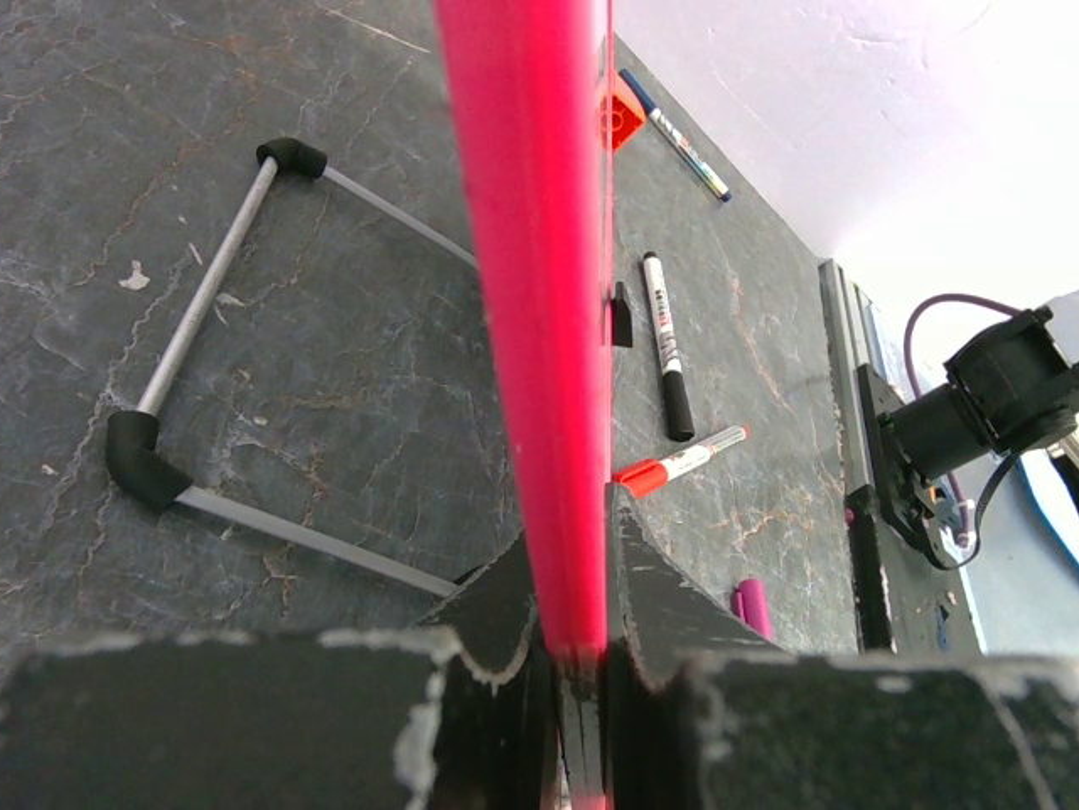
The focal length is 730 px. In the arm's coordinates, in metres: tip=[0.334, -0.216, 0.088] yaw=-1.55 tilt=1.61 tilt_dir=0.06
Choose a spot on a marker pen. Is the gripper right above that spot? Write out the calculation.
Marker pen: at (648, 473)
Spot straight below the gripper: (383, 644)
Gap right in the image ≈ 0.103 m
Gap up in the image ≈ 0.108 m
Image right, in the arm's axes = (cos(yaw), sin(yaw)) = (cos(-1.55), sin(-1.55)) = (0.021, -1.000)
Image up, in the arm's axes = (-sin(yaw), cos(yaw)) = (1.000, 0.021)
Move = gap right × image right + gap up × image up = 0.103 × (0.021, -1.000) + 0.108 × (1.000, 0.021) = (0.110, -0.101) m
Goal = tip + move = (0.334, -0.216) + (0.110, -0.101) = (0.444, -0.317) m
Length of the move = √(0.110² + (-0.101)²) = 0.149 m
Lined up (within 0.02 m)? 0.149 ≥ 0.02, so no
